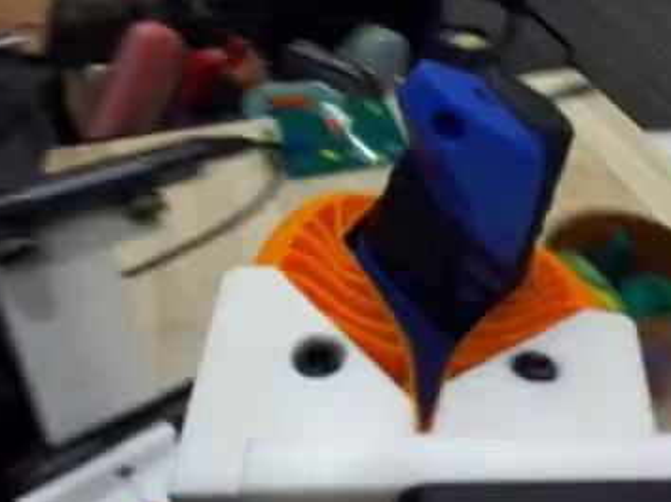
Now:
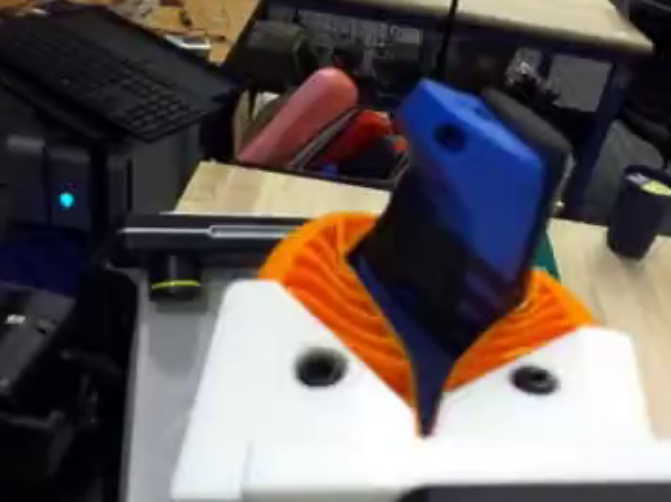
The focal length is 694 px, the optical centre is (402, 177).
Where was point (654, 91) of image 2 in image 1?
out of view
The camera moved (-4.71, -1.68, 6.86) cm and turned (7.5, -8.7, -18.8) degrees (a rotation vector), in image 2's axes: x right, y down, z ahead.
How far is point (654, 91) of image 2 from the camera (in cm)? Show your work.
In image 1: out of view, so can't triangulate
Depth by eye ≈ 233.8 cm
